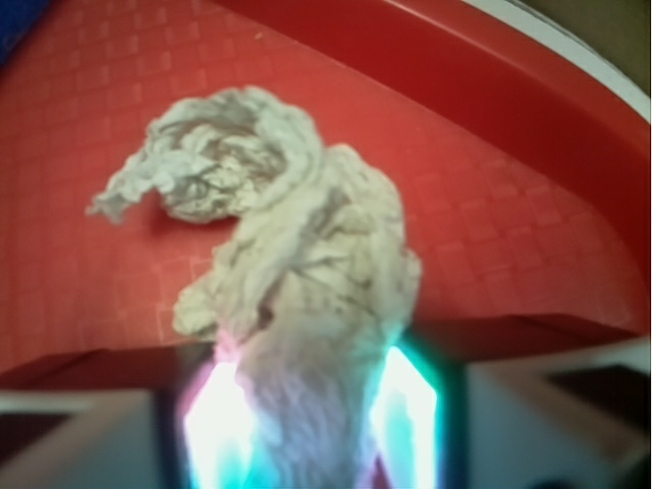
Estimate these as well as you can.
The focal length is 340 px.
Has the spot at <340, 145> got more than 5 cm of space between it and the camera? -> Yes
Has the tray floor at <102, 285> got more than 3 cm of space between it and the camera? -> Yes
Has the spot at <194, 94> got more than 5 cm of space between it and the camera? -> Yes
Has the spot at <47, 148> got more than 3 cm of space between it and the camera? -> Yes
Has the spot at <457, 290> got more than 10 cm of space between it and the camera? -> No
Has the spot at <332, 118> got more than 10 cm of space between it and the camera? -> No
